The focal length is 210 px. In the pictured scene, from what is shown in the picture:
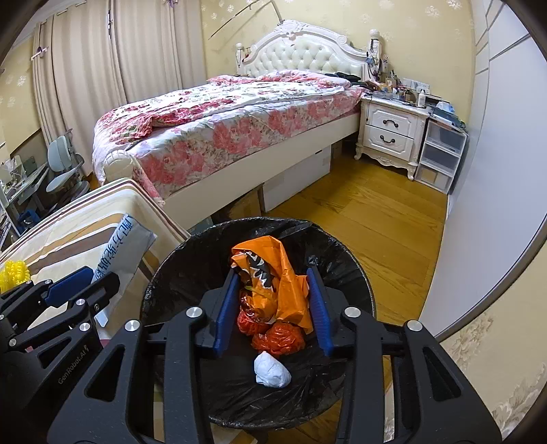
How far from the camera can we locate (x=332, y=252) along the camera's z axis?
0.851ft

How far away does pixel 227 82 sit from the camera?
73.92 inches

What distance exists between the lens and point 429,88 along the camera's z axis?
1.142 meters

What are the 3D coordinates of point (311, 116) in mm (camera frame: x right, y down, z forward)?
(200, -557, 1005)

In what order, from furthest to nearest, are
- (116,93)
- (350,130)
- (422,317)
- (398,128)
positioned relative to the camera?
(116,93), (350,130), (398,128), (422,317)

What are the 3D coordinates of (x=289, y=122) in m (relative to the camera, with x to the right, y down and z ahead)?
(0.077, -0.466, 0.916)

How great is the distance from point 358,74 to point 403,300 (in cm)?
183.1

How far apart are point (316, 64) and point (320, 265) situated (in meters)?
2.146

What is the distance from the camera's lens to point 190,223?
30.83 inches

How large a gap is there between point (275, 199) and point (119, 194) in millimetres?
949

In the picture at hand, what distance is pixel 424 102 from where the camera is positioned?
1.113 meters

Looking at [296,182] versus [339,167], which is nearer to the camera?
[296,182]

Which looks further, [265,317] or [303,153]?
[303,153]

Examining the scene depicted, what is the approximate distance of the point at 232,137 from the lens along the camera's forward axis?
0.732 m

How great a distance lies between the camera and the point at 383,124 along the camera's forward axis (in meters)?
1.294

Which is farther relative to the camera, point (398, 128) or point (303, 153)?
point (398, 128)

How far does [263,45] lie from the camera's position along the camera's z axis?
1.865 meters

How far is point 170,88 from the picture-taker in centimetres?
221.4

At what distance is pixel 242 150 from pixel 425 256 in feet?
3.310

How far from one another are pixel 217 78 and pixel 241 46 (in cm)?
75.6

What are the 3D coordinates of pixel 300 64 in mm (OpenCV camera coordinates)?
(282, -1632, 1731)

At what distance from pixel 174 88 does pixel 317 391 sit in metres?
3.243

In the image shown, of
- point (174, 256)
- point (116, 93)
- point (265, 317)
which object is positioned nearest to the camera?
point (265, 317)
